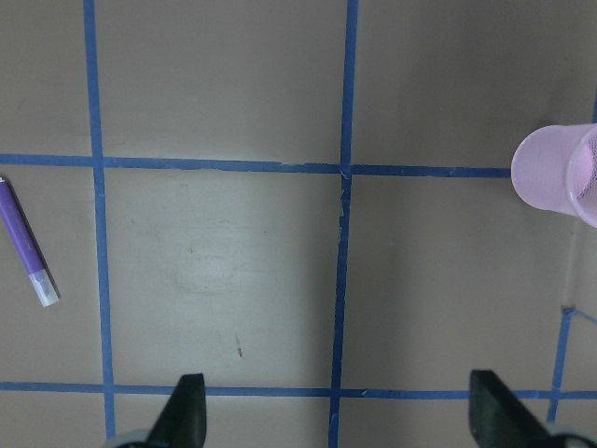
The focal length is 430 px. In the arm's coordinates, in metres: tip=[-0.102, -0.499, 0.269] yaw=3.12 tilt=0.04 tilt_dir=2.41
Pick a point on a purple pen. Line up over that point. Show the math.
Purple pen: pixel (13, 219)
Where the gripper would land: (307, 244)
Error right in the picture ~ -0.284 m
Error up in the picture ~ 0.032 m
Picture right, in the arm's axes = (cos(yaw), sin(yaw)) = (cos(3.12), sin(3.12)) = (-1.000, 0.022)
Picture up, in the arm's axes = (-sin(yaw), cos(yaw)) = (-0.022, -1.000)
Move = error right * picture right + error up * picture up = -0.284 * (-1.000, 0.022) + 0.032 * (-0.022, -1.000) = (0.283, -0.038) m
New position = tip + move = (-0.102, -0.499) + (0.283, -0.038) = (0.181, -0.537) m
Distance to move = sqrt(0.283**2 + (-0.038)**2) = 0.286 m
Lined up already (within 0.02 m)? 0.286 >= 0.02, so no
